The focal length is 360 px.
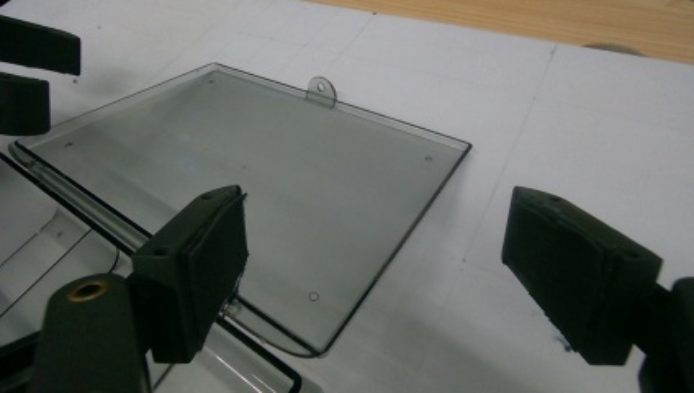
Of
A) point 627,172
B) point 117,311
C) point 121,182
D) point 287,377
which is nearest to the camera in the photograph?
point 117,311

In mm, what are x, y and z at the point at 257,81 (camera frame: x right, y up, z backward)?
(-58, 75, -232)

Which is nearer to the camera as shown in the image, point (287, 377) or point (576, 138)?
point (287, 377)

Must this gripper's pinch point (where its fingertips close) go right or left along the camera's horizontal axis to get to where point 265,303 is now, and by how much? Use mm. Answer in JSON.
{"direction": "left", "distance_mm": 42}

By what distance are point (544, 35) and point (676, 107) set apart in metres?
0.10

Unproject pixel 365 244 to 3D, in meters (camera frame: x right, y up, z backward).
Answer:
(0.008, -0.021, -0.155)

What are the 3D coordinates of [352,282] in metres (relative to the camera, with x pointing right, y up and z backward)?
(0.003, -0.036, -0.147)

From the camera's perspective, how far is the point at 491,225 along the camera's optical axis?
0.15 meters

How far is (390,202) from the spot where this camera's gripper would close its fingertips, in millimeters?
54

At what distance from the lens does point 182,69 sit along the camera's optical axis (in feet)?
0.83

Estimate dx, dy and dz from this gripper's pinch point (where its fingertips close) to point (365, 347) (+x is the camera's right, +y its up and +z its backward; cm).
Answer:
(-0.2, -5.0, -2.0)

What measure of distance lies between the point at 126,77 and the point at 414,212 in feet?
0.77

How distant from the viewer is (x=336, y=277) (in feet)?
0.49

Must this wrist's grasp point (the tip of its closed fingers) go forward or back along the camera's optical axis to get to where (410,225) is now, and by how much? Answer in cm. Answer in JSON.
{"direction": "forward", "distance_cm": 4.4}

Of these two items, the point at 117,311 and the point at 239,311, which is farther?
the point at 239,311

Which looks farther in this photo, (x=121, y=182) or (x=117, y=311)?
(x=121, y=182)

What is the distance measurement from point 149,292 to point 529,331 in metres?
0.12

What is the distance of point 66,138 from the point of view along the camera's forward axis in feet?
0.76

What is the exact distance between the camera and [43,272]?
17.5cm

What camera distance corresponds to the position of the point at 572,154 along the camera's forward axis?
0.535ft

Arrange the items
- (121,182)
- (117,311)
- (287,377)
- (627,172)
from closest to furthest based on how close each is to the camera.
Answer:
(117,311) < (287,377) < (627,172) < (121,182)

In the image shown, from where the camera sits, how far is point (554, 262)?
0.07 m

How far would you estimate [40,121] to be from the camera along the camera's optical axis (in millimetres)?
150

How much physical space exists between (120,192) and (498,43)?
0.773 ft

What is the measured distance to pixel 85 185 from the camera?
20.4 centimetres

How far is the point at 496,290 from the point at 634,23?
0.729 ft
